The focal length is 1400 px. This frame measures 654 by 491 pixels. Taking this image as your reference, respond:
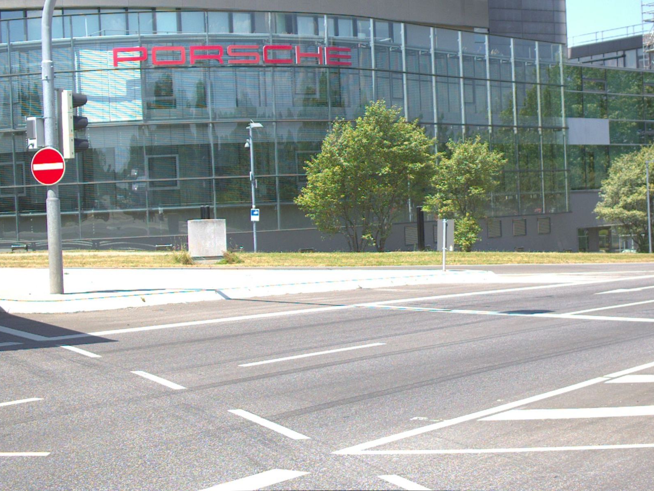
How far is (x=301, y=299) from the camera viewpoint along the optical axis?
24531mm

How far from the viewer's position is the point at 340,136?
51136 mm

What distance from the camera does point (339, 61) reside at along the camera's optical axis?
186 feet

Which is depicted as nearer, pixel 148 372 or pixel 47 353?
pixel 148 372

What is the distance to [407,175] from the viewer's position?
52586mm

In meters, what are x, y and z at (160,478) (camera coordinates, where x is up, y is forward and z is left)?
(-1.40, 8.53, 1.01)

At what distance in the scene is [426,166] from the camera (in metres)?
51.4

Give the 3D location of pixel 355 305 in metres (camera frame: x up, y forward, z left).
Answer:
(-1.00, 23.69, -0.49)

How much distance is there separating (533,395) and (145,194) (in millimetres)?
44024

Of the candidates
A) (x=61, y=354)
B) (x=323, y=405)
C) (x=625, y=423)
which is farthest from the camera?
(x=61, y=354)

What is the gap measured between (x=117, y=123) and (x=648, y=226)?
27242mm

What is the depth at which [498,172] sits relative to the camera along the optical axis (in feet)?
185

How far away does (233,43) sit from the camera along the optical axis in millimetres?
54737

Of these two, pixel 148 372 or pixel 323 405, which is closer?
pixel 323 405

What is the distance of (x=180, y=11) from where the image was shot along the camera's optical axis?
54.3 metres

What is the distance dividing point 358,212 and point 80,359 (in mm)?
37648

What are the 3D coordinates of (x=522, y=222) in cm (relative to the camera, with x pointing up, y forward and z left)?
(114, 6923, -970)

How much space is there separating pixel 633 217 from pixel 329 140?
700 inches

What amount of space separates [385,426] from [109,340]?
23.6ft

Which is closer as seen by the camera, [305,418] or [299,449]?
[299,449]

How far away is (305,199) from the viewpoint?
2056 inches

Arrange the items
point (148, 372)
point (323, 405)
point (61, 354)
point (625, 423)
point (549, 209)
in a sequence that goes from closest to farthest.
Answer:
point (625, 423) < point (323, 405) < point (148, 372) < point (61, 354) < point (549, 209)

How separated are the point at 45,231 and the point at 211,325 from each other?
1494 inches
